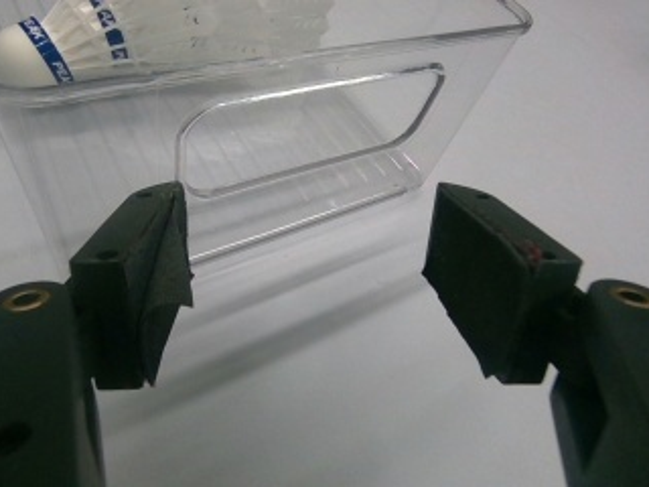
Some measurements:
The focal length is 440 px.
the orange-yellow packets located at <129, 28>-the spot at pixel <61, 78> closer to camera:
orange-yellow packets not found
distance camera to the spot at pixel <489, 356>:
0.090m
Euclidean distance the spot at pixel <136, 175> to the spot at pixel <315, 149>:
0.113m
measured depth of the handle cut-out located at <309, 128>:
0.206m
